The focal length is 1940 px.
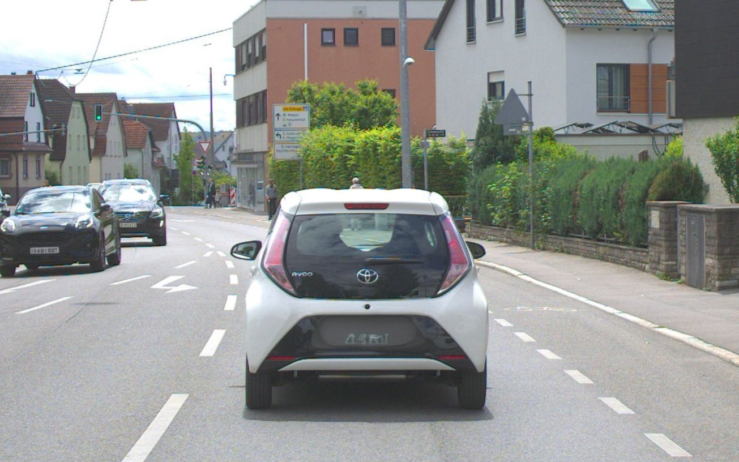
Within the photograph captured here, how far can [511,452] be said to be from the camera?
424 inches

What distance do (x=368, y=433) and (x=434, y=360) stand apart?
669 millimetres

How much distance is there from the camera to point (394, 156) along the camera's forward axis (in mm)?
63635

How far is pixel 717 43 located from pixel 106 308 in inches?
883

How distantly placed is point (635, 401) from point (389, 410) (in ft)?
6.53

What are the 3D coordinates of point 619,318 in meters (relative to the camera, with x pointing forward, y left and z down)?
(21.91, -2.84, 0.98)

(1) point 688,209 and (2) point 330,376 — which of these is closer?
(2) point 330,376

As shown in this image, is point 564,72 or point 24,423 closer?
point 24,423

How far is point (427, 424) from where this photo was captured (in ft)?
40.1

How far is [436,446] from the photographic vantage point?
36.3 feet

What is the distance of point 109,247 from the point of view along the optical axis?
3362 centimetres

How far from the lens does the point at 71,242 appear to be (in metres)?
33.4

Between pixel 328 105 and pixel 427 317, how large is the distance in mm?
66769

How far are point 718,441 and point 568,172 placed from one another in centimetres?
2904

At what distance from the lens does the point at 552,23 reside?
6619cm

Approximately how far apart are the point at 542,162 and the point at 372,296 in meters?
33.4

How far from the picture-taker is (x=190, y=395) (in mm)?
13660

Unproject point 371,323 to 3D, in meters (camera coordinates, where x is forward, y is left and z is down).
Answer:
(12.09, -0.01, 0.57)

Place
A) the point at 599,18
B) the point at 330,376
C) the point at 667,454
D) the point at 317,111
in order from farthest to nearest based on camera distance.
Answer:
the point at 317,111 → the point at 599,18 → the point at 330,376 → the point at 667,454

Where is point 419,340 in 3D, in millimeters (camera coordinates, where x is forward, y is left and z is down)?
(12140, -312, 682)

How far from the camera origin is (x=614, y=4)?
6498 centimetres

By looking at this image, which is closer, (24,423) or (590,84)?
(24,423)

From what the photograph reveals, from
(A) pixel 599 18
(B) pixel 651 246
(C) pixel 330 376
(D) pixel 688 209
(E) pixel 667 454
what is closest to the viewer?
(E) pixel 667 454
